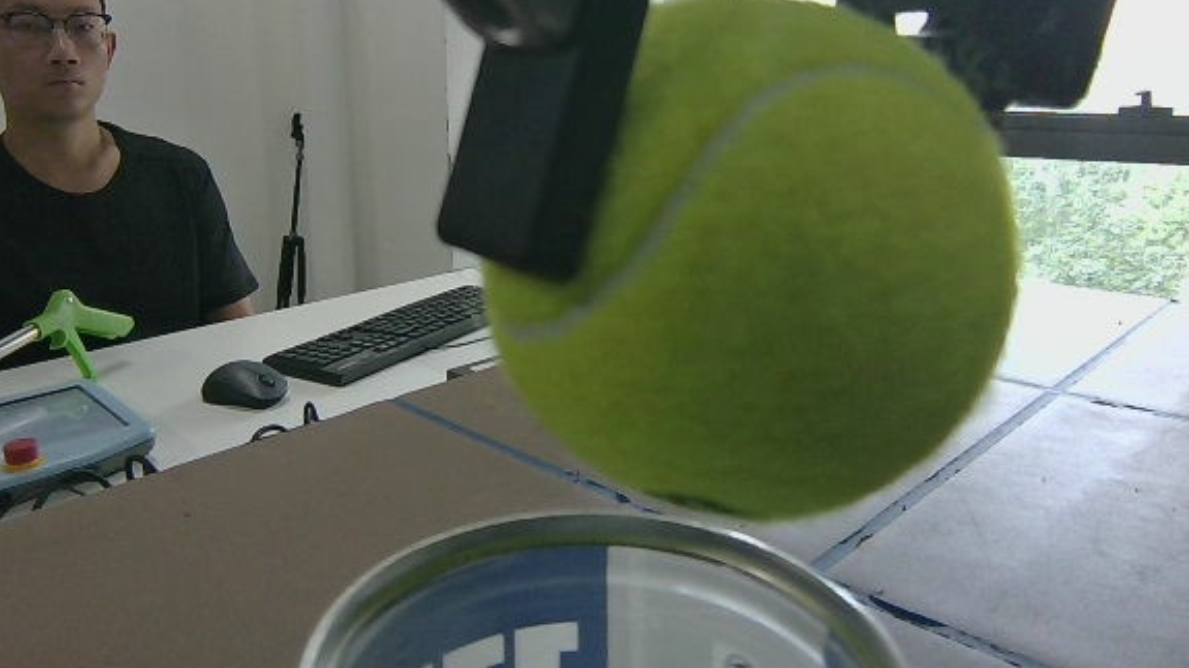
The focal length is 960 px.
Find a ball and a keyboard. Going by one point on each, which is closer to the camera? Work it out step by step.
Ball: pixel (782, 317), depth ≈ 15.0 cm
Keyboard: pixel (358, 350), depth ≈ 125.1 cm
Compare the depths: 15.0 < 125.1
Closer to the camera: ball
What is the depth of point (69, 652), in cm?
47.7
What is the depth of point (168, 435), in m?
1.023
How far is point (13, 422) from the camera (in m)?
0.991
